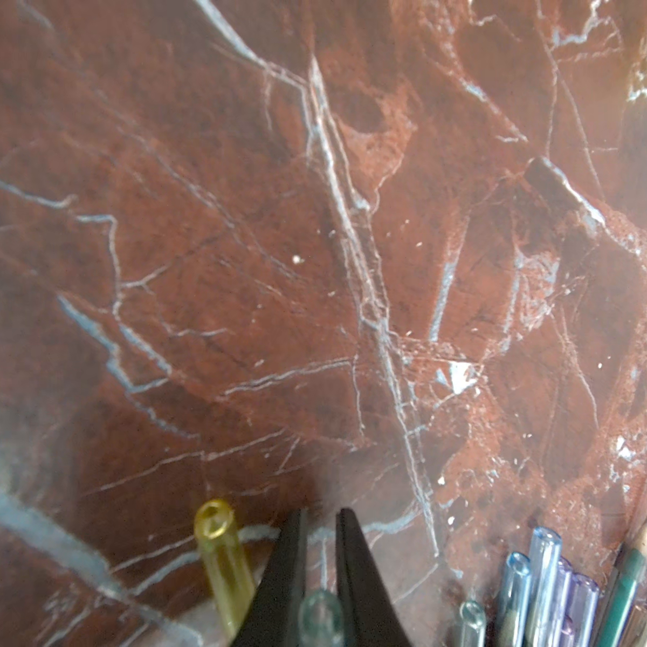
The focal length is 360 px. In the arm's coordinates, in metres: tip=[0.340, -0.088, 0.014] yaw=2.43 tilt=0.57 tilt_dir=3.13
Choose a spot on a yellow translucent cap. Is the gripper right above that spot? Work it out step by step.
Yellow translucent cap: at (222, 552)
Spot straight below the gripper: (313, 519)
Error right in the image ≈ -0.025 m
Error up in the image ≈ 0.003 m
Image right, in the arm's axes = (cos(yaw), sin(yaw)) = (cos(2.43), sin(2.43)) = (-0.757, 0.653)
Image up, in the arm's axes = (-sin(yaw), cos(yaw)) = (-0.653, -0.757)
Move = error right × image right + error up × image up = -0.025 × (-0.757, 0.653) + 0.003 × (-0.653, -0.757) = (0.017, -0.019) m
Target = tip + move = (0.340, -0.088) + (0.017, -0.019) = (0.357, -0.107) m
Distance to move = √(0.017² + (-0.019)²) = 0.025 m
Lined up (within 0.02 m)? 0.025 ≥ 0.02, so no
